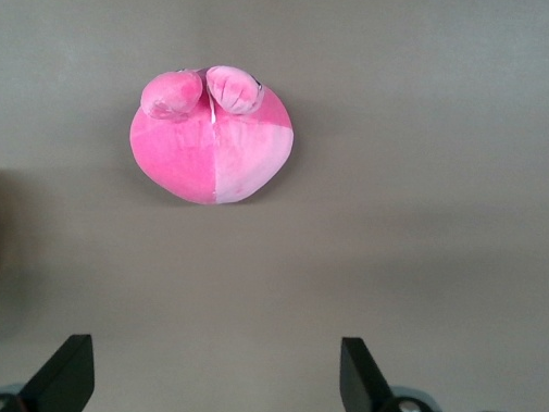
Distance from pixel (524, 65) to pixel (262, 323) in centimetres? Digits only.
49.8
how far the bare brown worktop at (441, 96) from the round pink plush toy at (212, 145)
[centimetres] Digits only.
33.1
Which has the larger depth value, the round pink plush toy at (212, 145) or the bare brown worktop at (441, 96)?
bare brown worktop
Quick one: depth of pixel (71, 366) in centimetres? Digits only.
13.2
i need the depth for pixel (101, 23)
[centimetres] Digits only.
51.7
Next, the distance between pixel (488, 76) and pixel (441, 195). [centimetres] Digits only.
16.6
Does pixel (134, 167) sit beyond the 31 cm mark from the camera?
Yes
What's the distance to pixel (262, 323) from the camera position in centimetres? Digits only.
61.8
